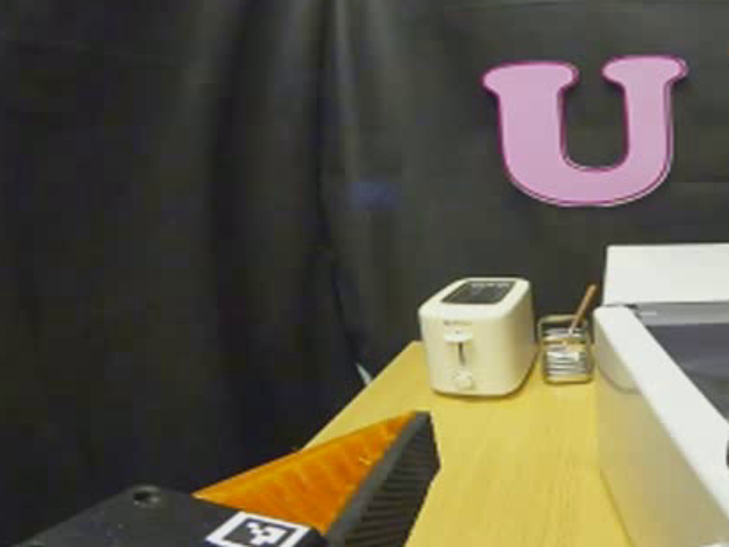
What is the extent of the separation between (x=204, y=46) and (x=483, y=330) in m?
0.612

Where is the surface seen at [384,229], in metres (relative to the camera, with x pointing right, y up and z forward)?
(0.033, 0.081, 0.930)

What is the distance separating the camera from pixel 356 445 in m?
0.134

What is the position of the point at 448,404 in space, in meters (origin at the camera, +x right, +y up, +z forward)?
(0.111, -0.215, 0.795)

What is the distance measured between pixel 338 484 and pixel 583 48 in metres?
0.831

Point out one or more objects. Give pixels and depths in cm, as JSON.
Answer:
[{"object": "white toaster", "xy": [476, 335], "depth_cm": 72.6}, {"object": "wooden table", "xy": [517, 516], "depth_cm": 51.3}]

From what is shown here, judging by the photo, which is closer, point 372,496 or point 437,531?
point 372,496

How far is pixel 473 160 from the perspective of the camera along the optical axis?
2.796 feet

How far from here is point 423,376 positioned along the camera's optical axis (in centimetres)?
90.6

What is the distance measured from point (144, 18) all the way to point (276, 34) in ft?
0.873

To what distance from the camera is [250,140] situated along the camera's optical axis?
0.869 metres

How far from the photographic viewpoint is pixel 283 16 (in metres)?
0.873

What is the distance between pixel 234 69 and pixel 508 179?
47.8 cm

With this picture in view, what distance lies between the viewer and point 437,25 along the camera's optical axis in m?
0.824

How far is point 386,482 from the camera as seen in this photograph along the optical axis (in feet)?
0.384

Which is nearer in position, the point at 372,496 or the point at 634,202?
the point at 372,496

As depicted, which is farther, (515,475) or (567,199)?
(567,199)

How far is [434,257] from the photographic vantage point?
0.911 m
